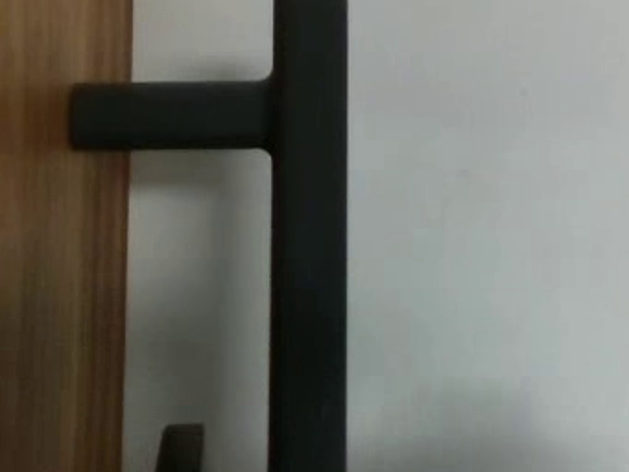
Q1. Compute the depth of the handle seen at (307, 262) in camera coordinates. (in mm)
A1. 211 mm

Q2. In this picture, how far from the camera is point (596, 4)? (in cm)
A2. 28.0 cm

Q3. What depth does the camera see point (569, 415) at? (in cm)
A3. 26.1 cm

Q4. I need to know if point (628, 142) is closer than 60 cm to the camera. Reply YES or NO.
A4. YES

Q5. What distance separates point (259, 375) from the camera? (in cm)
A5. 26.9 cm

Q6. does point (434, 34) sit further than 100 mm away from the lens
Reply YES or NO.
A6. YES

